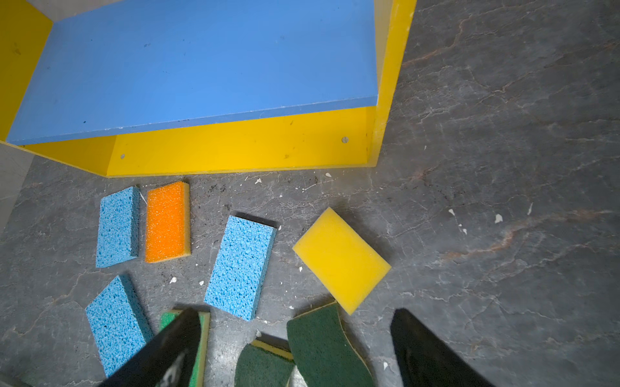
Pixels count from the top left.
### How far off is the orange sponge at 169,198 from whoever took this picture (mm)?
360 mm.

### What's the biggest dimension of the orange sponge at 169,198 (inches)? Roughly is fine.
4 in.

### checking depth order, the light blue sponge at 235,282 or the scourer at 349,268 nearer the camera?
The scourer.

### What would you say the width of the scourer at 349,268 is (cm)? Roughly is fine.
7 cm.

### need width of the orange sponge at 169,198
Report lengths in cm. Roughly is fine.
7 cm.

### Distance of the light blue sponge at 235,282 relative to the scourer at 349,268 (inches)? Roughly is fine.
6 in.

